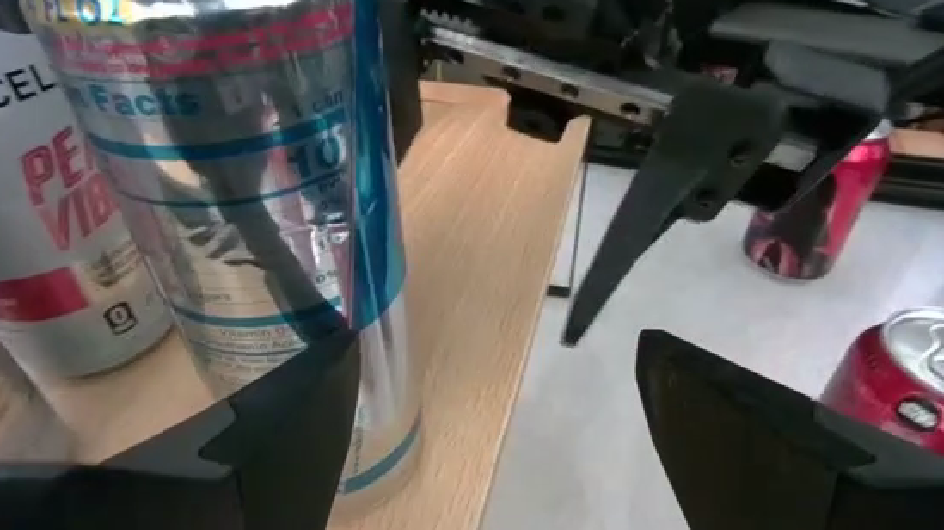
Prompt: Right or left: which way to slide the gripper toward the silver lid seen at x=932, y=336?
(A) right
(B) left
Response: A

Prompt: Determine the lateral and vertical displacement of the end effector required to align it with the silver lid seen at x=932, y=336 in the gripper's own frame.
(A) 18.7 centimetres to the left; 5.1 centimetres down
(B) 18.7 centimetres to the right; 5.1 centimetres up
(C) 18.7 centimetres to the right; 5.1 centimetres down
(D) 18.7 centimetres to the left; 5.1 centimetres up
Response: C

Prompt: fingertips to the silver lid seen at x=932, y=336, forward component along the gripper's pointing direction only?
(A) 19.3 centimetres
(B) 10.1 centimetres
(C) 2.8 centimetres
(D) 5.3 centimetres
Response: B

